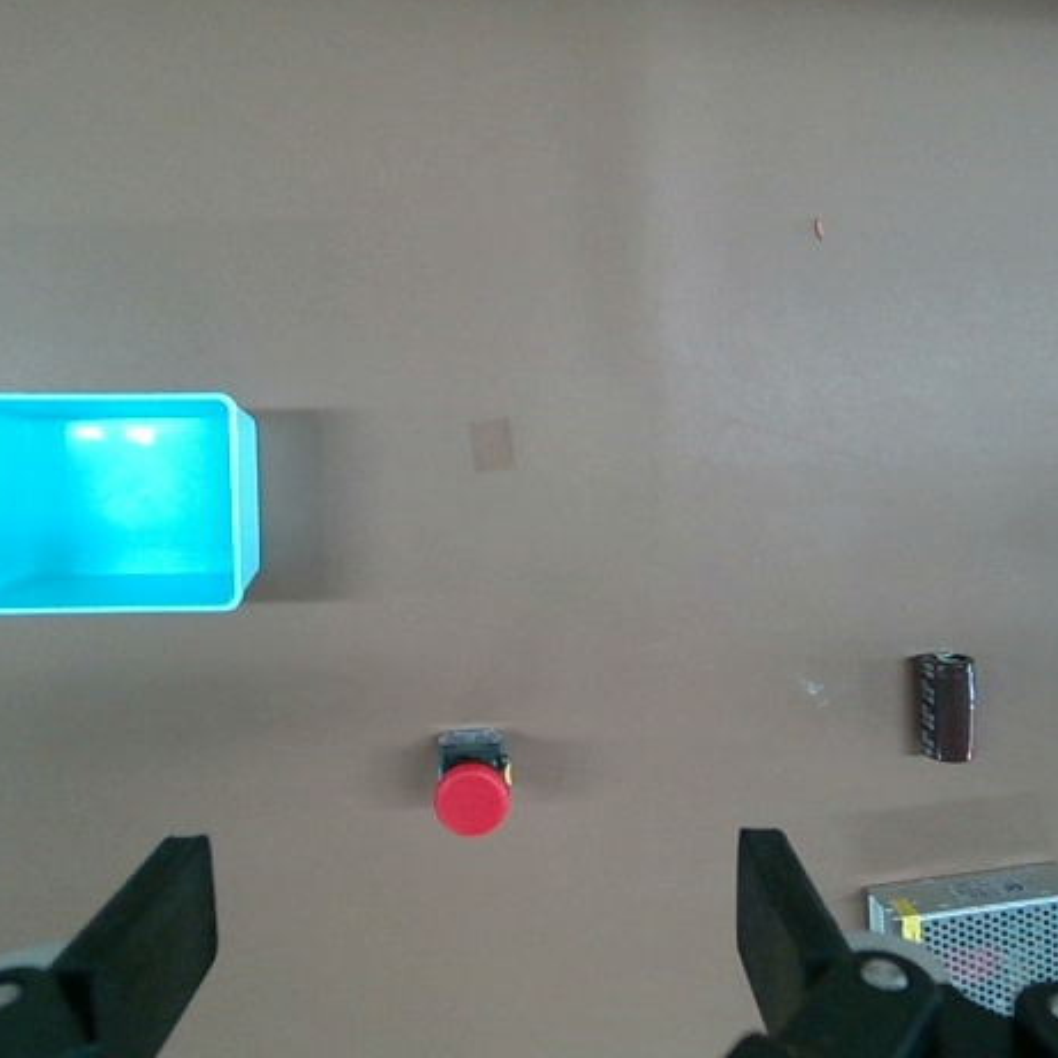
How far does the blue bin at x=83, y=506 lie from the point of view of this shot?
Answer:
Estimated at 50 centimeters.
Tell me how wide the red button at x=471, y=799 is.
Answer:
Just about 4 centimeters.
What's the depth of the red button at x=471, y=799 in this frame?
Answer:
Its depth is about 46 centimeters.
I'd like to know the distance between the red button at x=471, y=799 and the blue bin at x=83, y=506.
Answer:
Best guess: 27 centimeters.
